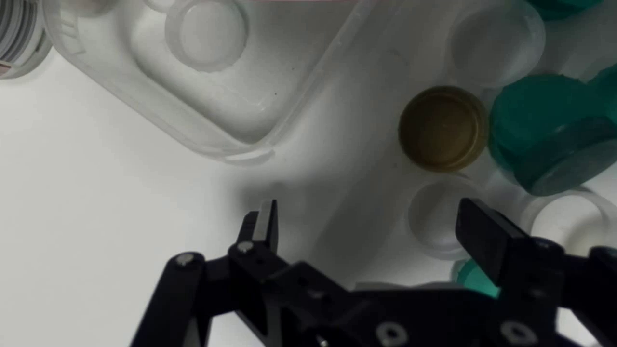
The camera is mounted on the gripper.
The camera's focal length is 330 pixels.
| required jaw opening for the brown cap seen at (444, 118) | 4.0 centimetres. |
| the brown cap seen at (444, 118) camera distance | 15.7 centimetres. |
